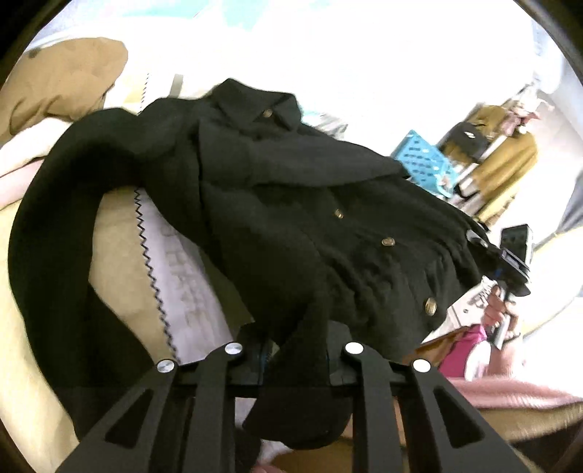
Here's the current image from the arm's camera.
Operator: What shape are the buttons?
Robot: Round
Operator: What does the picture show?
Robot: A fisheye view of a gripper over a black buttoned garment among other clothes, with a second handheld gripper at the right and a blue basket behind.
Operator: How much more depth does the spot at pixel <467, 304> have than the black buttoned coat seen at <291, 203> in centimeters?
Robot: Approximately 127.4 cm
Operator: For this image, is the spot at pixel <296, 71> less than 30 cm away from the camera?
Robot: No
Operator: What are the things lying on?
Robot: A pale surface with fabrics spread over it
